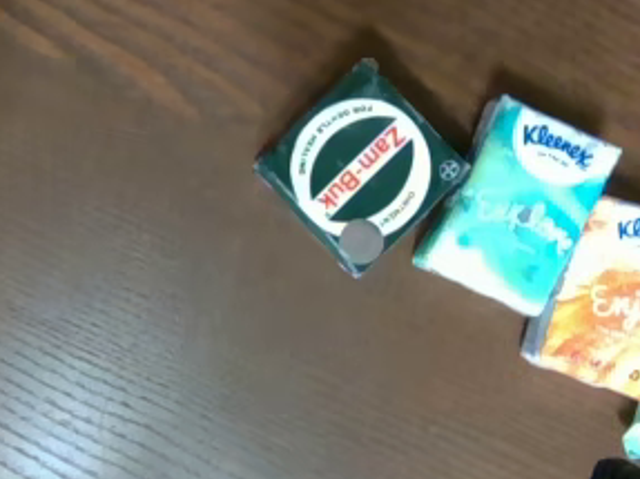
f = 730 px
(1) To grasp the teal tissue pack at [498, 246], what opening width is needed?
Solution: Roughly 4.8cm.
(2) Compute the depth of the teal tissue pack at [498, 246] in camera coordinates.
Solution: It's about 28.0cm away.
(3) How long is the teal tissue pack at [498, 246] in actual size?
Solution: Around 7.3cm long.
